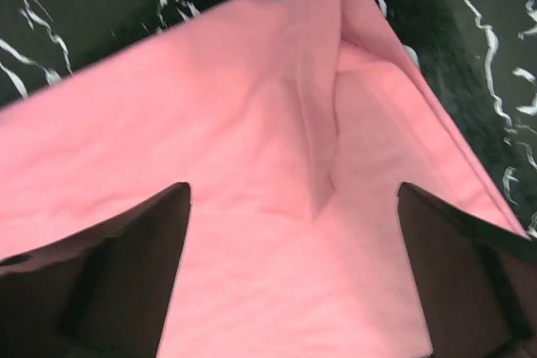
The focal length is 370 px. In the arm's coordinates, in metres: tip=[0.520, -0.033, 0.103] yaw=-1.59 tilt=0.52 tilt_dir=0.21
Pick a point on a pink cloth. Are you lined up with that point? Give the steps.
Pink cloth: pixel (286, 103)
Going straight down, the gripper lands at: (313, 121)
Offset right in the picture ≈ -0.017 m
Offset up in the picture ≈ 0.011 m
Picture right, in the arm's axes = (cos(yaw), sin(yaw)) = (cos(-1.59), sin(-1.59)) = (-0.019, -1.000)
Picture up, in the arm's axes = (-sin(yaw), cos(yaw)) = (1.000, -0.019)
Move = offset right × picture right + offset up × picture up = -0.017 × (-0.019, -1.000) + 0.011 × (1.000, -0.019) = (0.011, 0.017) m
Target = tip + move = (0.520, -0.033) + (0.011, 0.017) = (0.531, -0.016) m
Length of the move = √(0.011² + 0.017²) = 0.02025 m
Lined up (within 0.02 m)? 0.02025 ≥ 0.02, so no
